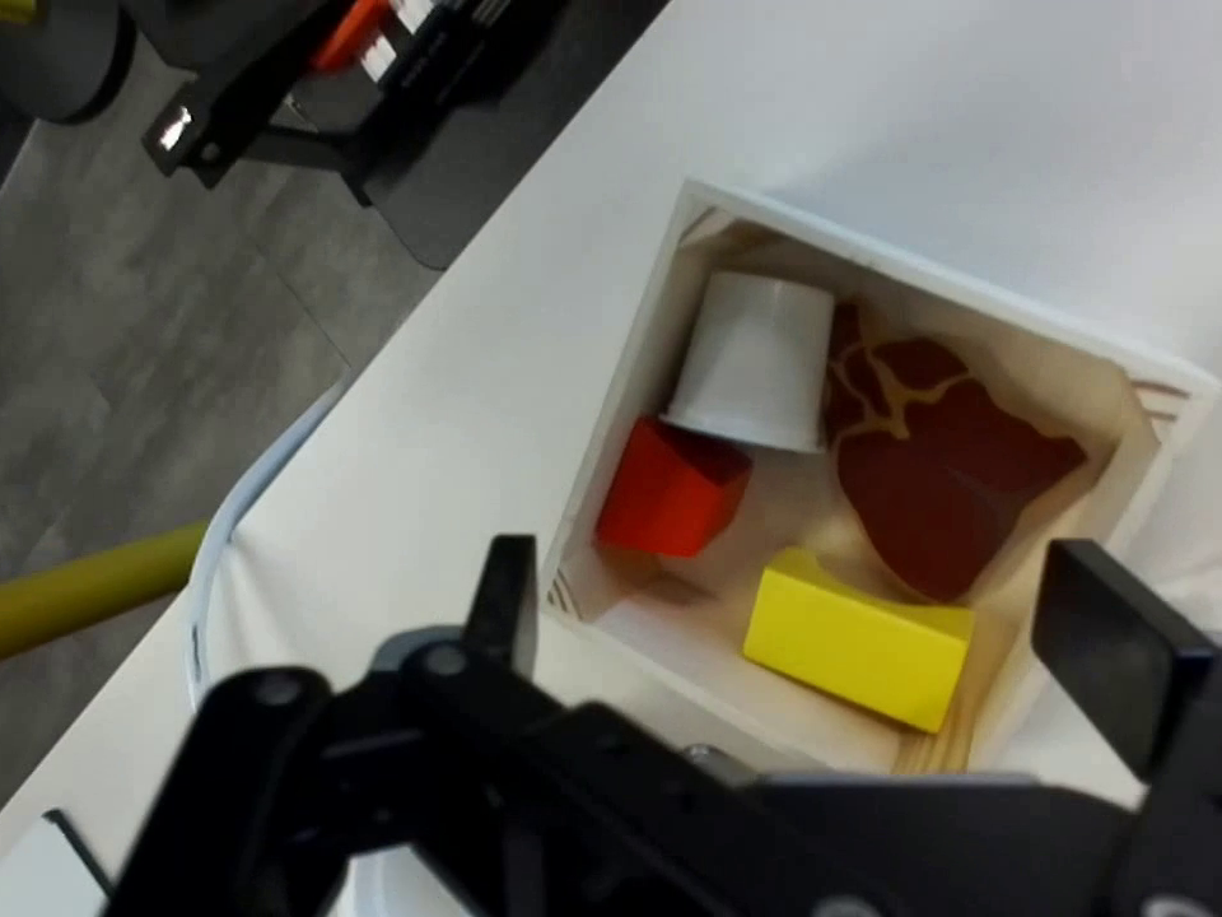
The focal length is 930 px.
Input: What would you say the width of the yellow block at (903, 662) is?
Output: Close to 0.032m.
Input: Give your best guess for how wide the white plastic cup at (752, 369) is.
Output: 0.039m, roughly.
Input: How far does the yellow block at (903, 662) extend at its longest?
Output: Probably 0.061m.
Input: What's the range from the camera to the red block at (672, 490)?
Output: The depth is 0.276m.
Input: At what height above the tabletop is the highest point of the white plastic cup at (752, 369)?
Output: It reaches 0.054m.
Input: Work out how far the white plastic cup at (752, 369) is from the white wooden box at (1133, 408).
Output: About 0.094m, straight-line.
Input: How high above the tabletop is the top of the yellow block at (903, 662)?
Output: Its top is 0.034m up.
